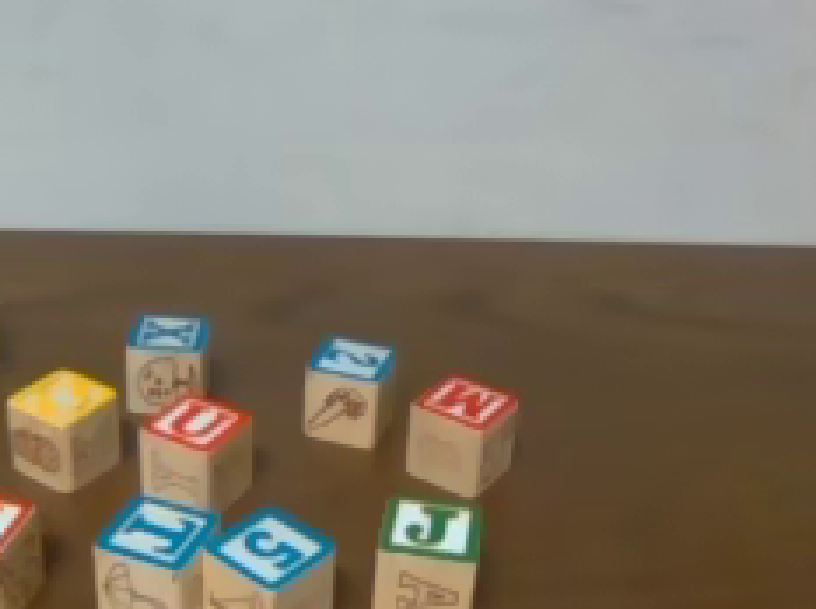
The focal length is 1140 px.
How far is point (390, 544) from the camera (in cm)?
34.2
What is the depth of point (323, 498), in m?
0.411
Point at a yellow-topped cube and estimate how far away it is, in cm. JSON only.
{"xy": [61, 414], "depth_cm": 40.0}
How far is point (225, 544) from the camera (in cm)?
33.9
